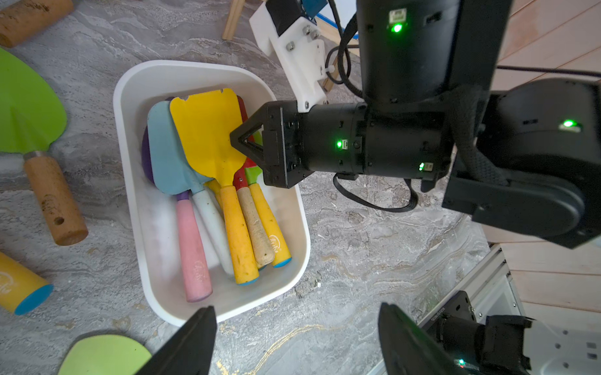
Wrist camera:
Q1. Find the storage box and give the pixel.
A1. [130, 166]

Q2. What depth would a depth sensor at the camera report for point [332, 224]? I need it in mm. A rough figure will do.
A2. Estimated at 348 millimeters.

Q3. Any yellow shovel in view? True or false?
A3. true

